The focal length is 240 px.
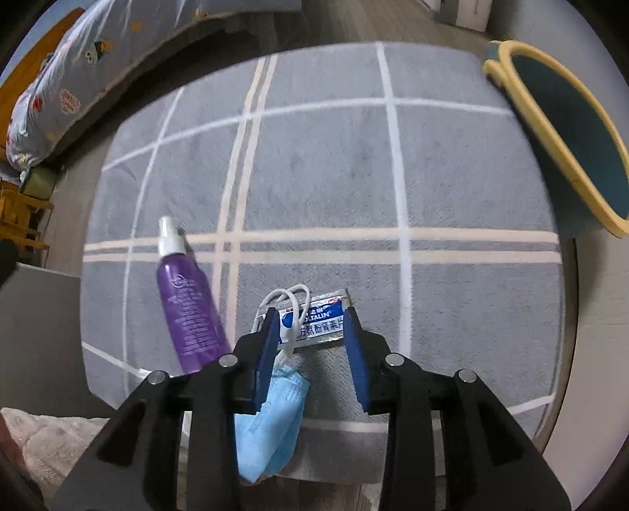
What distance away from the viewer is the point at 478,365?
118mm

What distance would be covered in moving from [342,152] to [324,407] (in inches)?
6.99

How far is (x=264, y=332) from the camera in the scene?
9.6 cm

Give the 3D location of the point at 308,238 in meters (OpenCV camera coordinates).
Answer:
(-0.002, -0.013, 0.160)

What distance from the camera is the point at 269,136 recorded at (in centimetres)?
18.2

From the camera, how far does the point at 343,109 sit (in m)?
0.172

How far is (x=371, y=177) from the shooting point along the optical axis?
0.515ft

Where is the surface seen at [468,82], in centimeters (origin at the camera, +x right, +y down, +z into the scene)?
(15.1, -16.9, 14.9)

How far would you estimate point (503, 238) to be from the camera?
0.127m

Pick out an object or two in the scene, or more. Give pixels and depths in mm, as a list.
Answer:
- blue face mask (275,409): 125 mm
- grey checked cloth (334,173): 164 mm
- purple spray bottle (189,311): 140 mm

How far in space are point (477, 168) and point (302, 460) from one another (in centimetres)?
24.8

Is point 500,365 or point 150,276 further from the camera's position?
point 150,276

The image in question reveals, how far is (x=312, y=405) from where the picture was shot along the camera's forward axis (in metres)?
0.136

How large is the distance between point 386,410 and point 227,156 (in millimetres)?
208

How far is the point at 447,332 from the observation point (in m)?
0.128

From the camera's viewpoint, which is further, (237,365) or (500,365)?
(500,365)

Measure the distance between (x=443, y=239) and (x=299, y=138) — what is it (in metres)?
0.131

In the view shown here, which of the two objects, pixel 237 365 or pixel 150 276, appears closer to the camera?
pixel 237 365
